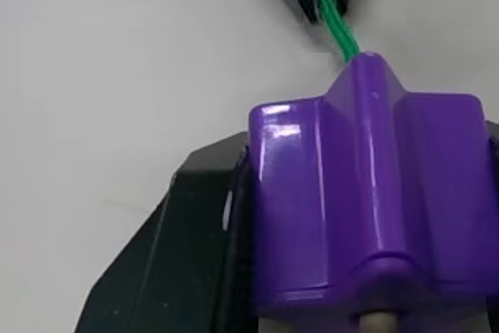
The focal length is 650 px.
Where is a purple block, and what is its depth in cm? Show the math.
Pixel: (376, 196)
Edges: (373, 53), (383, 310)
Apparent size = √((383 - 373)² + (310 - 53)²) = 257 px
Physical size ≈ 3.1 cm
Depth = focal length × physical size / apparent size = 650 × 3.1 / 257 = 7.8 cm
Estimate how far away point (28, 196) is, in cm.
10.7
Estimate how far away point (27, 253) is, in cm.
10.3
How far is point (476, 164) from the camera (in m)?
0.08
